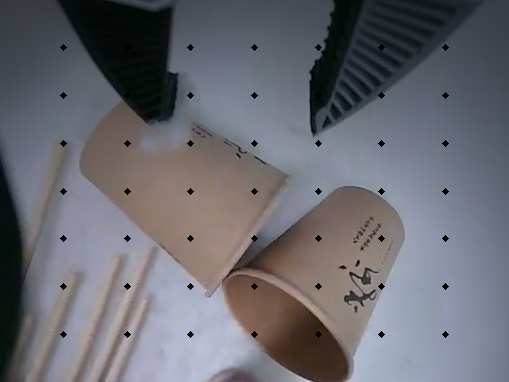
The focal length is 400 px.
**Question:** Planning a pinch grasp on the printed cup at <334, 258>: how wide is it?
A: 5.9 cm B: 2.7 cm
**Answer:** A: 5.9 cm

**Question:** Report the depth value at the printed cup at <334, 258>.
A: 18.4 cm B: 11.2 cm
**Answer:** A: 18.4 cm

